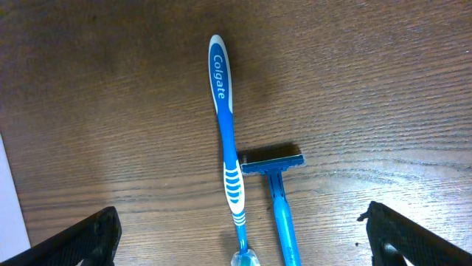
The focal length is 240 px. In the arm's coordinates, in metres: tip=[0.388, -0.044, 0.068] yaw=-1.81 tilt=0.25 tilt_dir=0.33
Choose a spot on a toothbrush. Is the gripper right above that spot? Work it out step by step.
Toothbrush: at (230, 168)
Where the gripper would land: (247, 163)
Gap right in the image ≈ -0.011 m
Gap up in the image ≈ -0.004 m
Image right, in the arm's axes = (cos(yaw), sin(yaw)) = (cos(-1.81), sin(-1.81)) = (-0.237, -0.972)
Image up, in the arm's axes = (-sin(yaw), cos(yaw)) = (0.972, -0.237)
Move = gap right × image right + gap up × image up = -0.011 × (-0.237, -0.972) + (-0.004) × (0.972, -0.237) = (-0.001, 0.012) m
Target = tip + move = (0.388, -0.044) + (-0.001, 0.012) = (0.387, -0.032) m
Distance to move = √((-0.001)² + 0.012²) = 0.012 m
Lined up (within 0.02 m)? 0.012 < 0.02, so yes
